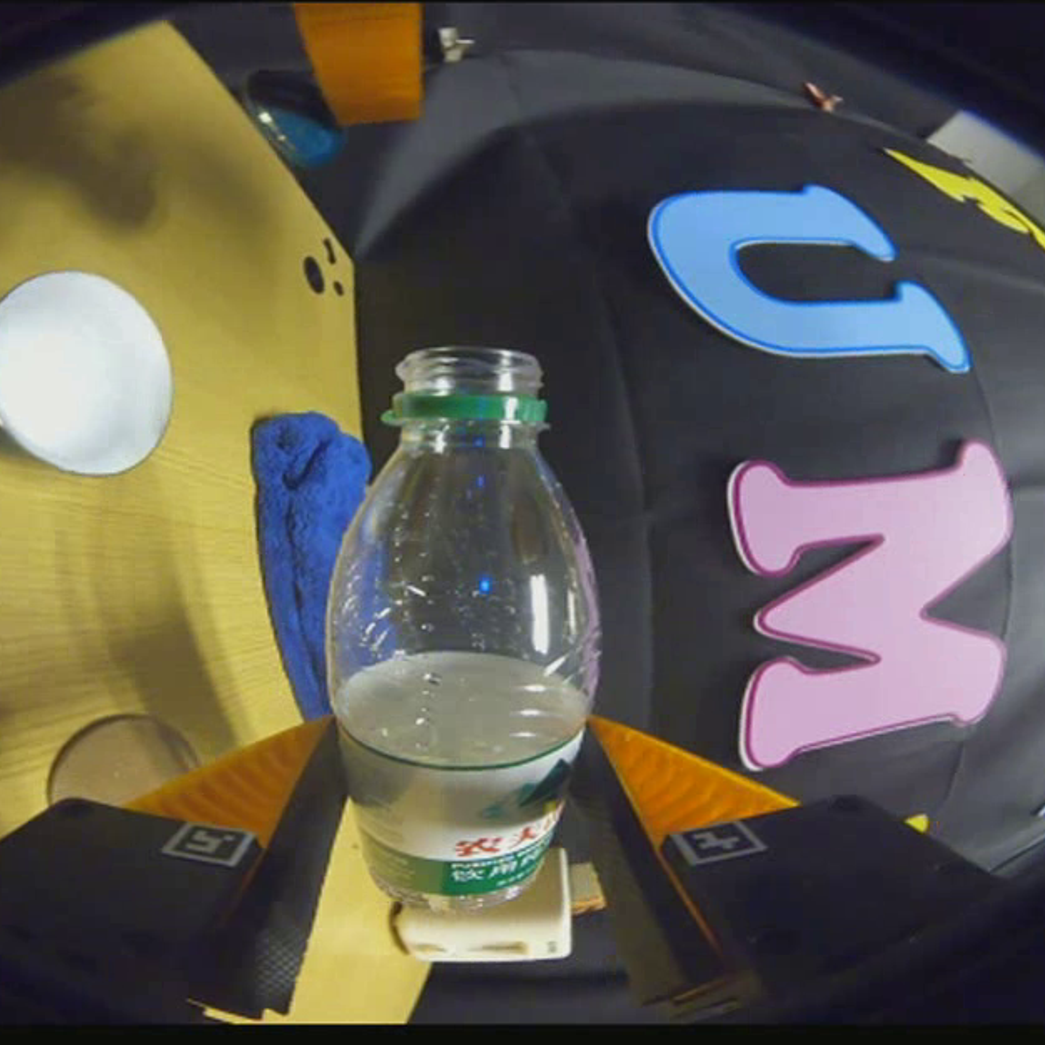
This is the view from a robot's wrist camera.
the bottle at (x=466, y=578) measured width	6.1 cm
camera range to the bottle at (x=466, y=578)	10.1 cm
